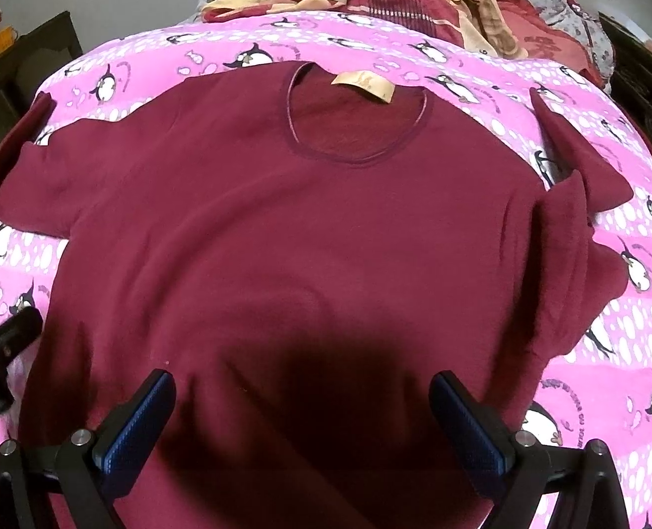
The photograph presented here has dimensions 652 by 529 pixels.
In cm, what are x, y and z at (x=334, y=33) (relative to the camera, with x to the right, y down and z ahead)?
(1.7, -28.6, 29.8)

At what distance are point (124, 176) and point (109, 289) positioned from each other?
4.13 inches

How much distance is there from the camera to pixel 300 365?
150 millimetres

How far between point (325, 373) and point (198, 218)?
0.129 m

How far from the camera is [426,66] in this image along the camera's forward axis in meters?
0.252

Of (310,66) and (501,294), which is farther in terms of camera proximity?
(310,66)

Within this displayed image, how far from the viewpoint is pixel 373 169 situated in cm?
20.6

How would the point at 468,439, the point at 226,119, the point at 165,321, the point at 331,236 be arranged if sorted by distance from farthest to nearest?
the point at 226,119
the point at 331,236
the point at 165,321
the point at 468,439

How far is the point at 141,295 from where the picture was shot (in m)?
0.159

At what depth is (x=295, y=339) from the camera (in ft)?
0.511

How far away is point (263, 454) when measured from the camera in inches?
4.89

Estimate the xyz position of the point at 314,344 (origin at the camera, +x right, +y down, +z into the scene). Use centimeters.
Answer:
(-0.6, 4.2, 15.5)

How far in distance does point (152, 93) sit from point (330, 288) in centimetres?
27.6

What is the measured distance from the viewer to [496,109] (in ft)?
0.756

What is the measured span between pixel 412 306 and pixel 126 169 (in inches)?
9.71

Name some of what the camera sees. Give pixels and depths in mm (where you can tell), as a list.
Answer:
- dark red short-sleeved shirt [298, 249]: 182 mm
- pink penguin-print bedspread [646, 388]

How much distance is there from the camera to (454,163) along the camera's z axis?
0.666 ft

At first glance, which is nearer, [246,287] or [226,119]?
[246,287]
